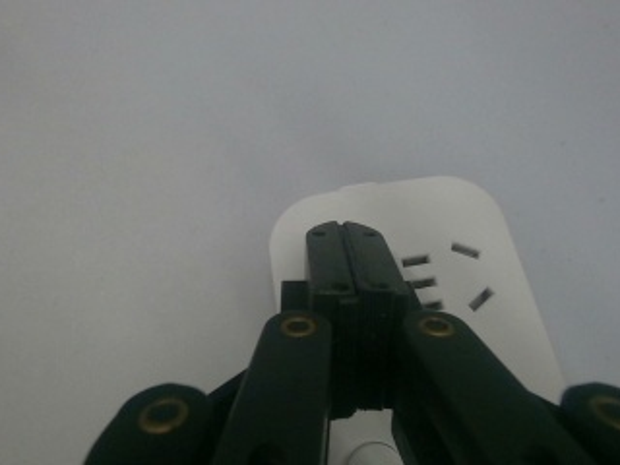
please estimate depth for the power strip at pixel <465, 233>
In centimetres, please. Answer in JSON.
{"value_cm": 11.8}

Tell me how far it is between the power strip at pixel <465, 233> and point <254, 165>. In centimetres, please. Answer in JSON.
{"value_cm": 8.1}

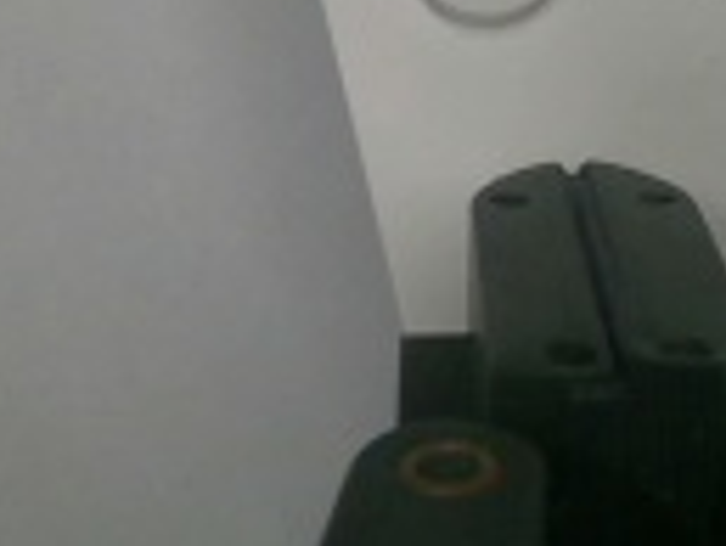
please estimate depth for point <706, 537>
In centimetres, please. Answer in JSON.
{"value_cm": 7.5}

Tell me how far it is between point <469, 323> and point <256, 104>. In centimetres, please. Answer in JSON.
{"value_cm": 6.4}

